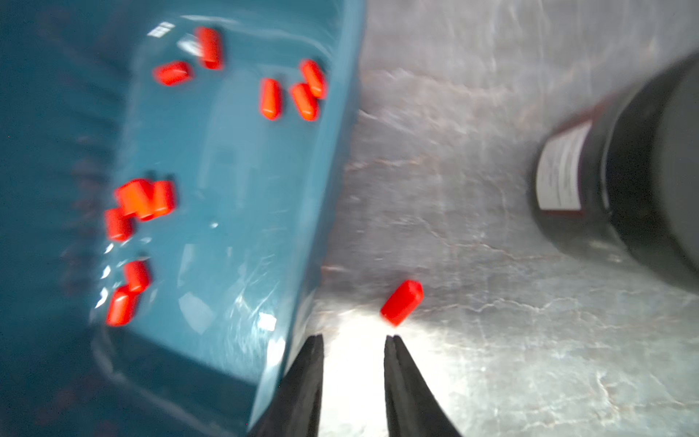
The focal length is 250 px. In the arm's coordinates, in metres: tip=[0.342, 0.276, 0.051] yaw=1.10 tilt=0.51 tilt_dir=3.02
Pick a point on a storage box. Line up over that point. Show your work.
Storage box: at (234, 162)
Where the gripper would land: (364, 315)
Offset right in the picture ≈ -0.075 m
Offset up in the picture ≈ 0.077 m
Picture right, in the arm's axes = (cos(yaw), sin(yaw)) = (cos(1.10), sin(1.10)) = (0.454, 0.891)
Picture up, in the arm's axes = (-sin(yaw), cos(yaw)) = (-0.891, 0.454)
Move = offset right × picture right + offset up × picture up = -0.075 × (0.454, 0.891) + 0.077 × (-0.891, 0.454) = (-0.103, -0.032) m
Target = tip + move = (0.342, 0.276) + (-0.103, -0.032) = (0.239, 0.244) m
Distance to move = √((-0.103)² + (-0.032)²) = 0.108 m
Already lined up (within 0.02 m)? 0.108 ≥ 0.02, so no
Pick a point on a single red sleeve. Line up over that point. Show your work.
Single red sleeve: at (401, 302)
Where the gripper would land: (364, 315)
Offset right in the picture ≈ 0.019 m
Offset up in the picture ≈ 0.010 m
Picture right, in the arm's axes = (cos(yaw), sin(yaw)) = (cos(1.10), sin(1.10)) = (0.454, 0.891)
Picture up, in the arm's axes = (-sin(yaw), cos(yaw)) = (-0.891, 0.454)
Move = offset right × picture right + offset up × picture up = 0.019 × (0.454, 0.891) + 0.010 × (-0.891, 0.454) = (0.000, 0.021) m
Target = tip + move = (0.342, 0.276) + (0.000, 0.021) = (0.342, 0.297) m
Distance to move = √(0.000² + 0.021²) = 0.021 m
Already lined up (within 0.02 m)? 0.021 ≥ 0.02, so no
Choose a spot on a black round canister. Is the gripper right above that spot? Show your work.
Black round canister: at (636, 181)
Where the gripper would land: (364, 315)
Offset right in the picture ≈ 0.077 m
Offset up in the picture ≈ 0.057 m
Picture right, in the arm's axes = (cos(yaw), sin(yaw)) = (cos(1.10), sin(1.10)) = (0.454, 0.891)
Picture up, in the arm's axes = (-sin(yaw), cos(yaw)) = (-0.891, 0.454)
Move = offset right × picture right + offset up × picture up = 0.077 × (0.454, 0.891) + 0.057 × (-0.891, 0.454) = (-0.016, 0.094) m
Target = tip + move = (0.342, 0.276) + (-0.016, 0.094) = (0.326, 0.370) m
Distance to move = √((-0.016)² + 0.094²) = 0.095 m
Lined up (within 0.02 m)? 0.095 ≥ 0.02, so no
